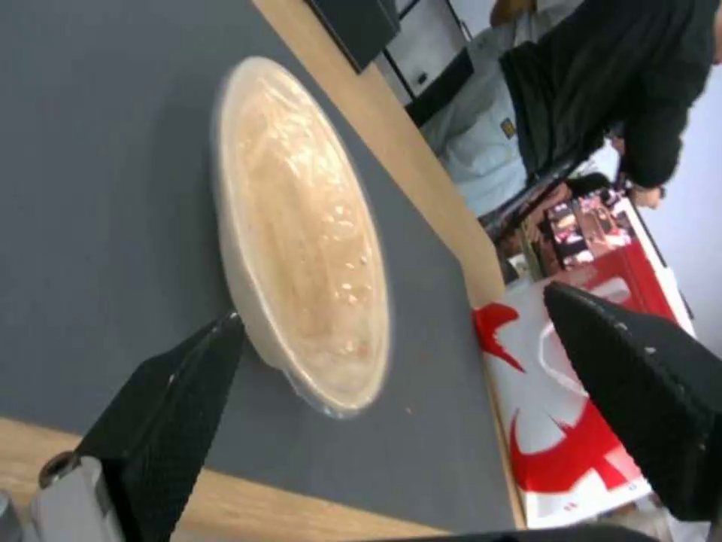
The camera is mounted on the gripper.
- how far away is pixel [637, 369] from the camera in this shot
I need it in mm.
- ~85 mm
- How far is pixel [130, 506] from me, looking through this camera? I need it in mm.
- ~67 mm
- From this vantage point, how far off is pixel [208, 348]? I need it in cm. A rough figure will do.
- ~10 cm
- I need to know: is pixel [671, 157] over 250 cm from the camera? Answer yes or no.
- no
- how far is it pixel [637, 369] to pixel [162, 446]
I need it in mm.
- ~107 mm
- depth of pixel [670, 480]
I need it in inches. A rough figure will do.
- ~3 in
